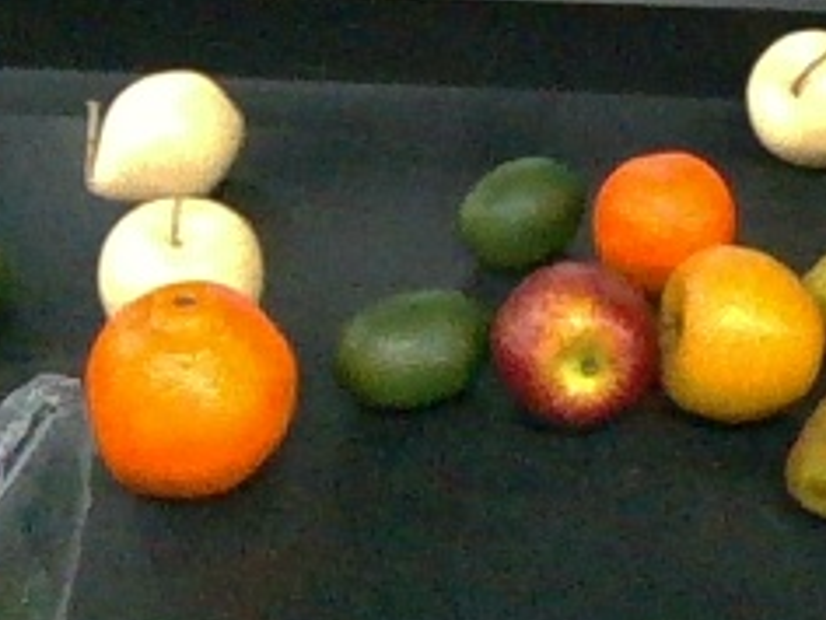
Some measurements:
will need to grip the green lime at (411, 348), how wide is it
Around 7.4 cm

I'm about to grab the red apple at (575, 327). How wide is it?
Around 8.4 cm

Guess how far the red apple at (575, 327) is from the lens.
Around 68.7 cm

